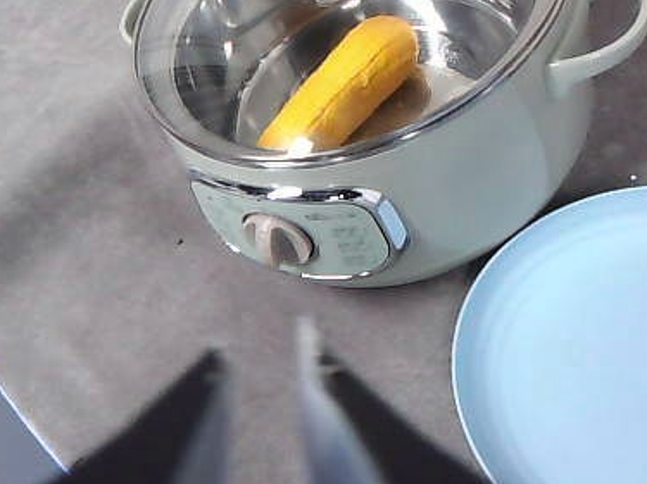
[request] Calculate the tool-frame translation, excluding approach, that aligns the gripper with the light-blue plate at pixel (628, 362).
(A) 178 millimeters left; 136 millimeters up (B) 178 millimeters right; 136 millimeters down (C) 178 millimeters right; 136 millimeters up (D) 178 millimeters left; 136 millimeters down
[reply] (B)
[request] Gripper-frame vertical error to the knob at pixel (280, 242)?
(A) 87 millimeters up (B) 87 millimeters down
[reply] (B)
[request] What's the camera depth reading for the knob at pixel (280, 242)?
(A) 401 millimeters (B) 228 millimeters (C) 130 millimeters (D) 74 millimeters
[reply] (A)
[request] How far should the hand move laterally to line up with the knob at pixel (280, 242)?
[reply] 6 millimeters right
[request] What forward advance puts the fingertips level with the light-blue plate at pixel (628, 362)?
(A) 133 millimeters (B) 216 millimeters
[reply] (B)
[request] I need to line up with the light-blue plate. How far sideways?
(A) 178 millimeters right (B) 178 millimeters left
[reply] (A)
